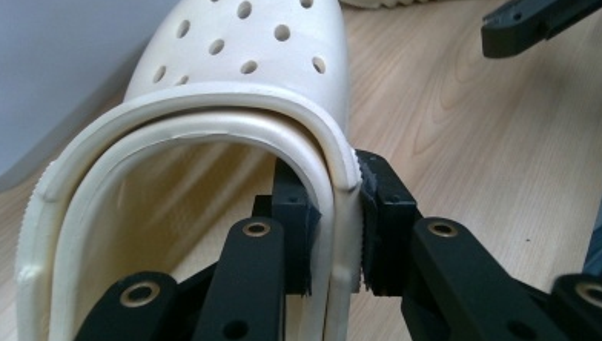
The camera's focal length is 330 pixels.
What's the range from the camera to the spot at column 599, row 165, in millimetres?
245 mm
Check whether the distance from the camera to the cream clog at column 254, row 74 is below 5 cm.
No
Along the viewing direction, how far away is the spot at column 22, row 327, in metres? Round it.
0.08 m
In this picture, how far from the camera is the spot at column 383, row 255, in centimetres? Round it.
8 cm
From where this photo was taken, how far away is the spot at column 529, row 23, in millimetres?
130 mm
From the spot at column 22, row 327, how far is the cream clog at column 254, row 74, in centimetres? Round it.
9 cm
